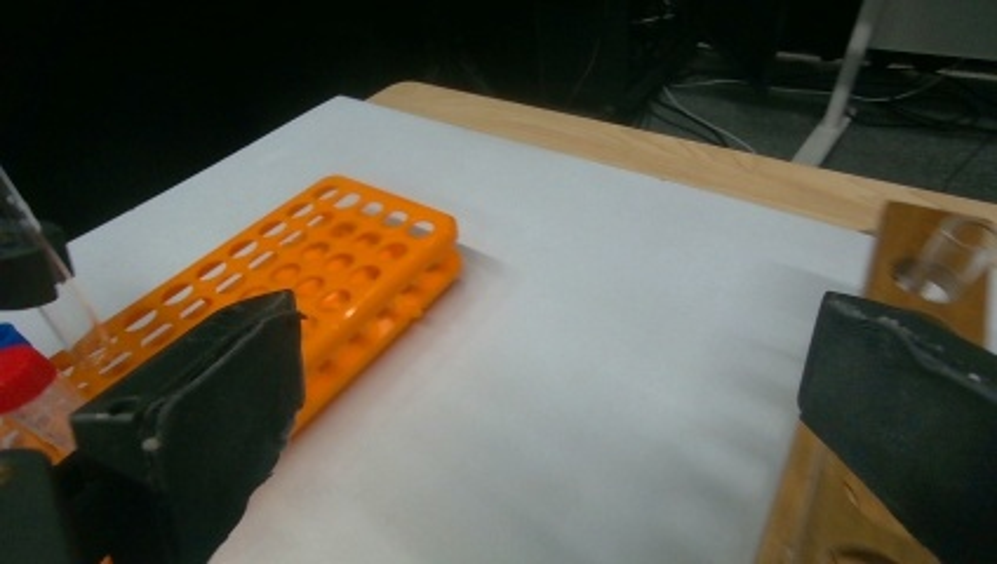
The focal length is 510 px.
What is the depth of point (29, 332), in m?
0.353
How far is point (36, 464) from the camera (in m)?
0.051
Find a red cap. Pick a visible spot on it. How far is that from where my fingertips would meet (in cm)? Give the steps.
Where the fingertips would meet: at (537, 311), depth ~ 11.2 cm
Red cap: at (27, 367), depth ~ 16.2 cm
Ahead = object depth - fingertip depth = 16.2 - 11.2 = 5.0 cm
Right of the fingertips ~ -15.9 cm
Down from the fingertips ~ 2.1 cm
Total distance = sqrt(ahead**2 + right**2 + down**2) = sqrt(5.0**2 + (-15.9)**2 + 2.1**2) = 16.8 cm
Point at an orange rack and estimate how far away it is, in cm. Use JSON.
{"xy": [353, 247], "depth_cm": 30.0}
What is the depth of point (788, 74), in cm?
178.4
